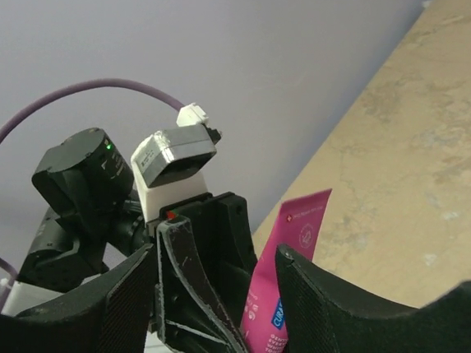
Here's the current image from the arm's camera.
- By how much, and which way, is the pink toothpaste tube off to the side of the gripper, in m? Digits only. Count right as positive.
= +0.047
- What is the projected distance from the fingertips to the pink toothpaste tube along the approach direction, in m? Digits only.
= 0.041
